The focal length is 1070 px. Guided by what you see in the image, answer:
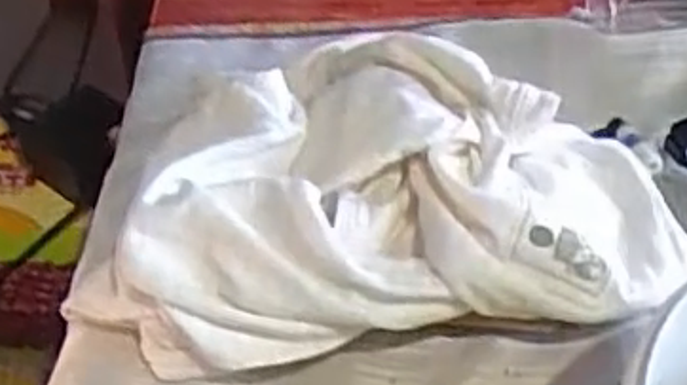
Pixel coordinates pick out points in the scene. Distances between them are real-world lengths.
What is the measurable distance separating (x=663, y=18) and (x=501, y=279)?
245 millimetres

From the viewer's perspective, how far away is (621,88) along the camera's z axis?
1.736 feet

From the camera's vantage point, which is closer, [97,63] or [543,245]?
[543,245]

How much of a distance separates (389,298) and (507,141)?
0.089 meters

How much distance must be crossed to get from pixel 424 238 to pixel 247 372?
82mm

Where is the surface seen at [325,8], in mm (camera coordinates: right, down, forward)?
(-11, -112, 649)

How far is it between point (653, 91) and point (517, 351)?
0.185m

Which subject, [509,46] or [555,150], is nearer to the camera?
[555,150]

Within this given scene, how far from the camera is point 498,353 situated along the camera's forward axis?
0.407 m

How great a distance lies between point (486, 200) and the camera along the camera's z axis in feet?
1.264

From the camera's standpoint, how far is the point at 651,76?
52.7 cm

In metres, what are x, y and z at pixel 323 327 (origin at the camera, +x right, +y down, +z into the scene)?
(-0.007, 0.048, 0.382)

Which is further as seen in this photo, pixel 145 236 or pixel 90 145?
pixel 90 145

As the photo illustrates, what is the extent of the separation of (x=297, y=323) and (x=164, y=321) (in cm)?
4.7

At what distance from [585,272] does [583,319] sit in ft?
0.060

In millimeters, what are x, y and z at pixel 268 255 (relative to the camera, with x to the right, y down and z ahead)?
(-26, 22, 379)

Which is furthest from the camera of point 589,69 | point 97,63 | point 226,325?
point 97,63

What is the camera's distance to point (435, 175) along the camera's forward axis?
0.402 metres

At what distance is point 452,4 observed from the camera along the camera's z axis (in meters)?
0.644

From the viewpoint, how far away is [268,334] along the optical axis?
0.381 metres

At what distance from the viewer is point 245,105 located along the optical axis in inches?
17.12

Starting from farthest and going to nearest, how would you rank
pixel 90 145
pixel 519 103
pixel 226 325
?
pixel 90 145 > pixel 519 103 > pixel 226 325

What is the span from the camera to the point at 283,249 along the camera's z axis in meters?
0.379
